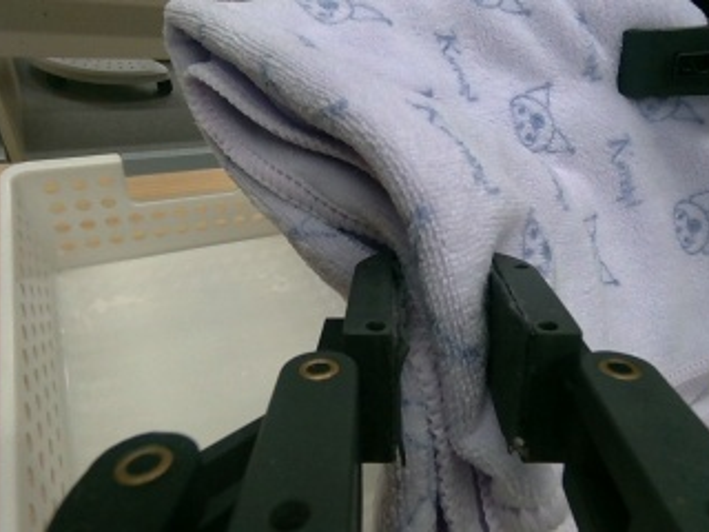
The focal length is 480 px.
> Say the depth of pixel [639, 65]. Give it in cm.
16.6 cm
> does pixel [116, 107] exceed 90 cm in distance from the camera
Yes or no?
yes
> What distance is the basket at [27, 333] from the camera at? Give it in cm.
24.6 cm
